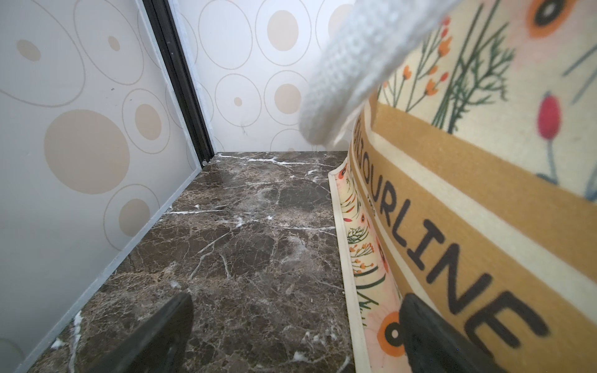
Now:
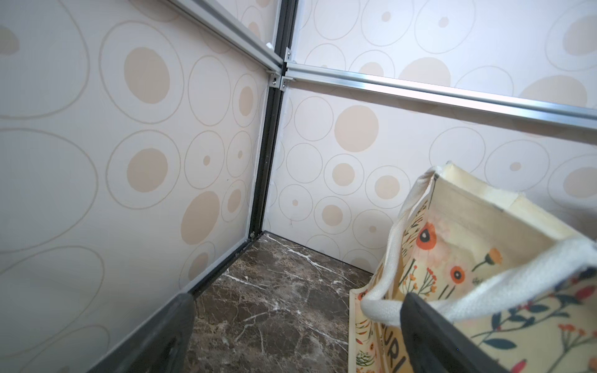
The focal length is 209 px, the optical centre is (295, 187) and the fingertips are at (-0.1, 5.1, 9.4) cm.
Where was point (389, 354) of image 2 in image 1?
[382, 211]
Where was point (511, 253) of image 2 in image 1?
out of view
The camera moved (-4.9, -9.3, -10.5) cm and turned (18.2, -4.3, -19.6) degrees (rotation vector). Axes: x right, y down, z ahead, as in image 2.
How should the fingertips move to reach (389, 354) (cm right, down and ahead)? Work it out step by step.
Match in image 1: (382, 211)
Lens distortion: small, but non-square pixels can throw off triangulation
Depth by eye ≈ 24.2 cm
Right of the camera ≈ 10.9 cm
Down from the camera ≈ 18.2 cm
From the fingertips = (right, down, depth) − fingertips = (10.9, 18.2, 24.2) − (-0.1, 5.1, 9.4) = (11.0, 13.1, 14.8) cm
Would the fingertips close on that exact spot? no
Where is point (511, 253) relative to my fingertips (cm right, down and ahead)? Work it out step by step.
Match in image 1: out of view, so can't triangulate
Depth by eye ≈ 14.9 cm
Right of the camera ≈ 15.4 cm
Down from the camera ≈ 4.4 cm
From the fingertips = (right, down, depth) − fingertips = (15.4, 4.4, 14.9) − (-0.1, 5.1, 9.4) = (15.5, -0.7, 5.5) cm
Would the fingertips close on that exact spot? no
